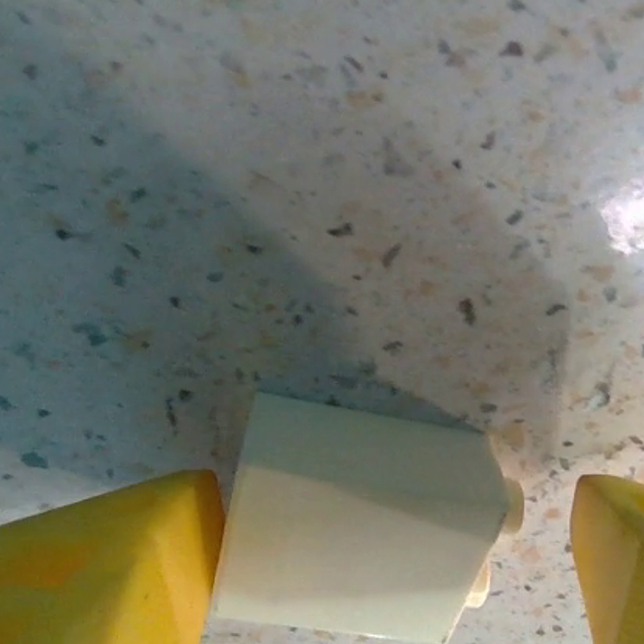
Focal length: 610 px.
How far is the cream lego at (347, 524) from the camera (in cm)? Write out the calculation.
Physical span ≈ 3.8 cm
Endpoints: (231, 503), (489, 551)
Span in pixels = sqrt((489 - 231)^2 + (551 - 503)^2) = 262 px
Depth = focal length * physical span / span in pixels = 610 * 3.8 / 262 = 8.8 cm
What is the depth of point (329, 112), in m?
0.075
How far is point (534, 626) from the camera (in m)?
0.120
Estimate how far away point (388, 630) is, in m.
0.095
